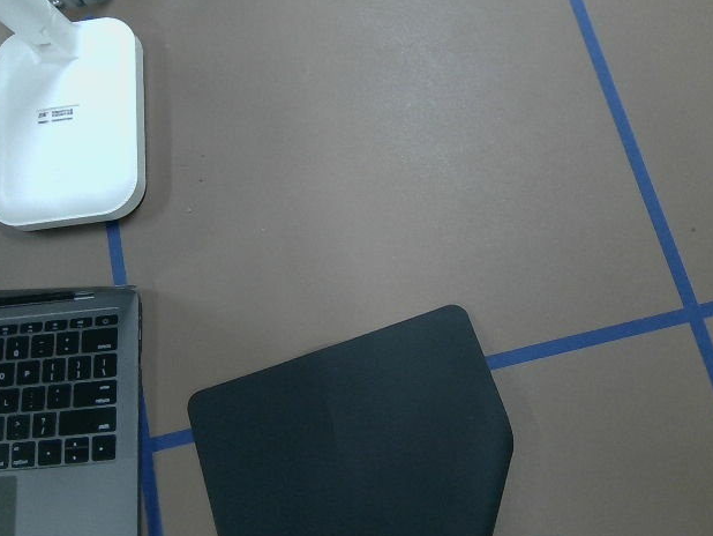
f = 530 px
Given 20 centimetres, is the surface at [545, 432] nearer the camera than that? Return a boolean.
False
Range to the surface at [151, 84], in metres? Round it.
Roughly 0.43 metres
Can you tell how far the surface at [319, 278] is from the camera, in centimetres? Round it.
Roughly 39 centimetres
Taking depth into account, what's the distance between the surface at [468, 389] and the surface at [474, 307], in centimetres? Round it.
Roughly 6 centimetres
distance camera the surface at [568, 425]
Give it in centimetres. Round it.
Roughly 36 centimetres
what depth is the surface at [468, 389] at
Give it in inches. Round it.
Roughly 14 inches
